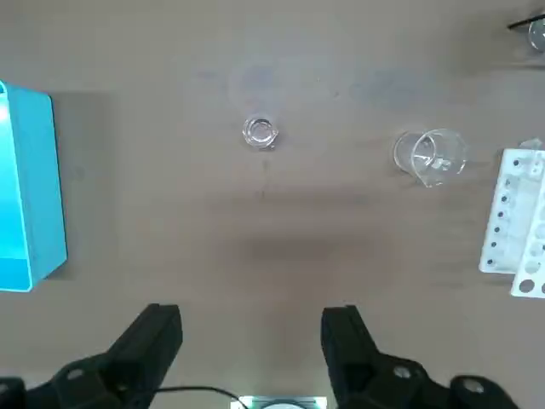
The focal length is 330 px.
### I'm wondering whether the graduated cylinder is less wide than 30 centimetres.
Yes.

### Along the viewing direction, how far away is the graduated cylinder? Roughly is fine. Spell it out.
Fifty-five centimetres.

### Looking at this photo, what's the depth of the blue tray? Roughly is fine. Spell it out.
Fifty-two centimetres.

